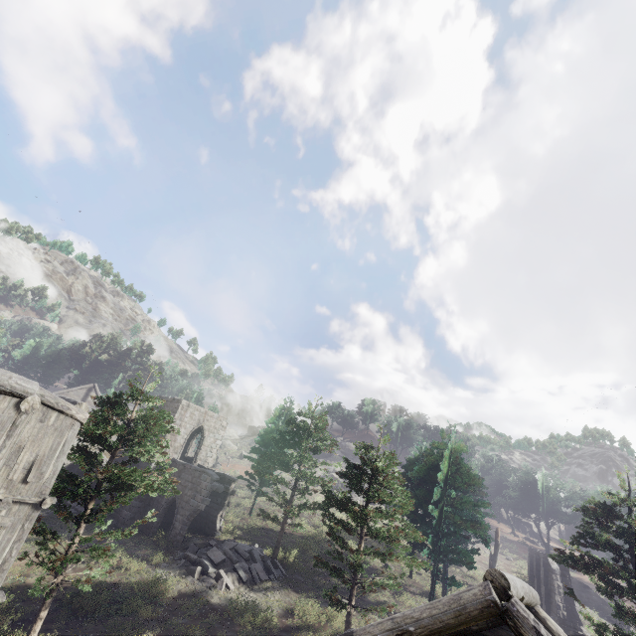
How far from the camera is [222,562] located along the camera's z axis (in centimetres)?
1930

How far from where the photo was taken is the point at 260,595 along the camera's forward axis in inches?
689

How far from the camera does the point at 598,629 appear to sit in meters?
16.8

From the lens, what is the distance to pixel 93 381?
58.4 m

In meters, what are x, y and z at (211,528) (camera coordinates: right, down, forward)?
(-8.25, 16.23, 24.56)

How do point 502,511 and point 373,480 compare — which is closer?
point 373,480

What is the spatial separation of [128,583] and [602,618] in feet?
149

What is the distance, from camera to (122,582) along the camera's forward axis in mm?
16578

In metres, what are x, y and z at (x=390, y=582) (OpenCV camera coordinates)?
(3.24, 11.91, 14.30)

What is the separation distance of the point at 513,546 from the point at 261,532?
147 ft

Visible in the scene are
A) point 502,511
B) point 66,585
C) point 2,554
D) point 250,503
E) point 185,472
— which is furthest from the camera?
point 502,511

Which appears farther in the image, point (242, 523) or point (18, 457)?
point (242, 523)

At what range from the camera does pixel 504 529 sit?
62531 millimetres

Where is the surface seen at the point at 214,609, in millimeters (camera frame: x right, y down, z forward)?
(-5034, 14138, 15414)

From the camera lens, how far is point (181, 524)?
22234mm

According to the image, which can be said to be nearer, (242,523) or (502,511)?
(242,523)

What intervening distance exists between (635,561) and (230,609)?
20811mm

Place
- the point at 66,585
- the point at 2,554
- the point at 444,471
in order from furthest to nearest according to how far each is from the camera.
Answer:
1. the point at 444,471
2. the point at 66,585
3. the point at 2,554

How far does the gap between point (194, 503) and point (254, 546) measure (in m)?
5.42

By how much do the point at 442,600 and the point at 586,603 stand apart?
153 feet

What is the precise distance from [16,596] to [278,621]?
39.1 feet

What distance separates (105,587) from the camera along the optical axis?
1512 cm

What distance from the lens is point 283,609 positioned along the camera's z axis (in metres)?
16.8
